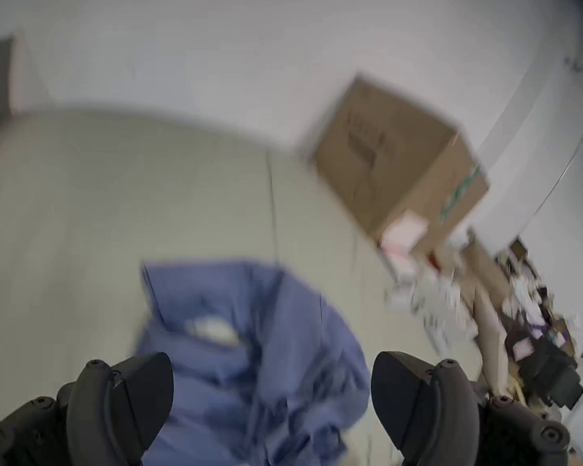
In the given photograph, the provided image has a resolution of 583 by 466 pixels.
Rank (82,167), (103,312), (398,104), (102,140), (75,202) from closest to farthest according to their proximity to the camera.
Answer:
(103,312) → (75,202) → (82,167) → (102,140) → (398,104)

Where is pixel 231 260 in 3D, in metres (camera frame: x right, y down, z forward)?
(-0.117, 0.054, 0.430)

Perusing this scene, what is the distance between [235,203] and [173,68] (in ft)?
2.112

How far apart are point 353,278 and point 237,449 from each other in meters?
0.508

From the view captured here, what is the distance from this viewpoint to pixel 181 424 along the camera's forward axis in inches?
7.02

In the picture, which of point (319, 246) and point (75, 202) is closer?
point (75, 202)

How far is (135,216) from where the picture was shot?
0.379 metres

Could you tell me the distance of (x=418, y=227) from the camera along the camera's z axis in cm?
78.9

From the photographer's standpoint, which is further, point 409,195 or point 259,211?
point 409,195

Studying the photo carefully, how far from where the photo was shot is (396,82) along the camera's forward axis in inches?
37.71

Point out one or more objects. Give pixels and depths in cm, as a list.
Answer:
- shirt (254,362): 28.8 cm

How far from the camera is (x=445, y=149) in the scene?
588 millimetres

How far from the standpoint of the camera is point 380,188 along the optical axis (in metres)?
0.799

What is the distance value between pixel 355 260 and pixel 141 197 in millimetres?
614

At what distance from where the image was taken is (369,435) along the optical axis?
283 millimetres

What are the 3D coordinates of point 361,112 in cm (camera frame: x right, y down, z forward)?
(32.4, -55.7, 93.2)

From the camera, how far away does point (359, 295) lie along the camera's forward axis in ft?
1.869

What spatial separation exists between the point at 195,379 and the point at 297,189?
0.740 metres
